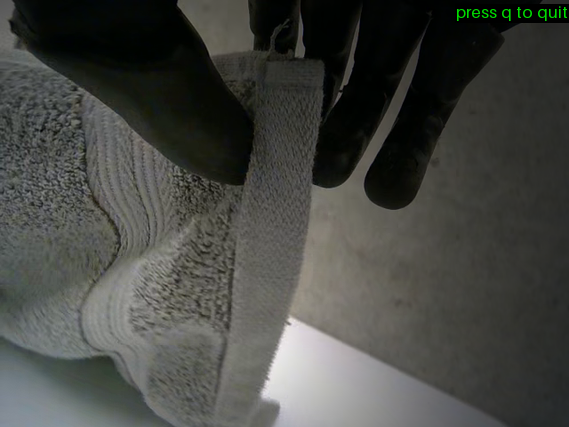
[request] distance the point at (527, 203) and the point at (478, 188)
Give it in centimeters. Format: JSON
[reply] {"value_cm": 7.4}
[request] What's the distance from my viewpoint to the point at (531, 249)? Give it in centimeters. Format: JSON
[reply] {"value_cm": 54.3}
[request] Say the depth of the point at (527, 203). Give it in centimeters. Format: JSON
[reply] {"value_cm": 54.3}
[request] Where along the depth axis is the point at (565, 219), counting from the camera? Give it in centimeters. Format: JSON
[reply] {"value_cm": 53.0}
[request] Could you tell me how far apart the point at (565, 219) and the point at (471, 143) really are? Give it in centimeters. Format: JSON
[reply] {"value_cm": 17.9}
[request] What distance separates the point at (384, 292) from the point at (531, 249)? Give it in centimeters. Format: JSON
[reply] {"value_cm": 23.6}
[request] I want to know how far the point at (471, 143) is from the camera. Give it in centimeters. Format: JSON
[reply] {"value_cm": 56.3}
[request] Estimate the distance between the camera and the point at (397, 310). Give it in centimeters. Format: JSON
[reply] {"value_cm": 59.8}
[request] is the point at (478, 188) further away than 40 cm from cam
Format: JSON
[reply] {"value": true}
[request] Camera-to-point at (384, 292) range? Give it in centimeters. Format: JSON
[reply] {"value_cm": 60.4}
